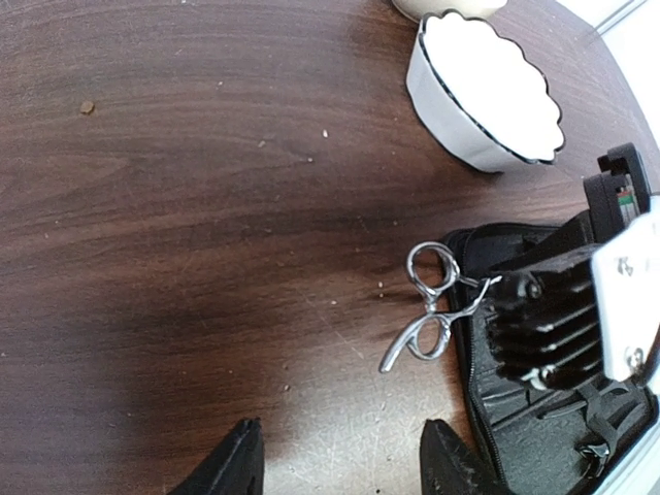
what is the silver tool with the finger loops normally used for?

it's normally used for cutting things like hair or paper.

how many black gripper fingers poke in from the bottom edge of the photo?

two

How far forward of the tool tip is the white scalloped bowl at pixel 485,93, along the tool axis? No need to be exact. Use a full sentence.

For the fingertips to be even with the white scalloped bowl at pixel 485,93, the arm must advance 165 mm.

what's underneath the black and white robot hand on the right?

an open black zip-up case

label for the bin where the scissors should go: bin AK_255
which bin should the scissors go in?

the scissors should go in bin AK_255.

